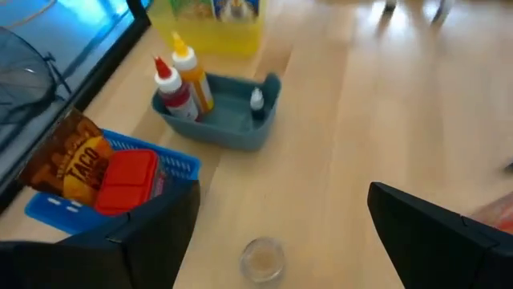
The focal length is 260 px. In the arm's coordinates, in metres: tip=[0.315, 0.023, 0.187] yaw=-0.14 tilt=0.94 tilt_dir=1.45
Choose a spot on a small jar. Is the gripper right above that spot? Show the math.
Small jar: pixel (262, 259)
Spot straight below the gripper: (275, 268)
Error right in the picture: about -0.014 m
Error up in the picture: about 0.009 m
Picture right, in the arm's axes = (cos(yaw), sin(yaw)) = (cos(-0.14), sin(-0.14)) = (0.990, -0.140)
Picture up, in the arm's axes = (-sin(yaw), cos(yaw)) = (0.140, 0.990)
Move = error right * picture right + error up * picture up = -0.014 * (0.990, -0.140) + 0.009 * (0.140, 0.990) = (-0.013, 0.011) m
New position = tip + move = (0.315, 0.023) + (-0.013, 0.011) = (0.302, 0.034) m
Length of the move = sqrt((-0.013)^2 + 0.011^2) = 0.017 m
Lined up (within 0.02 m)? 0.017 < 0.02, so yes
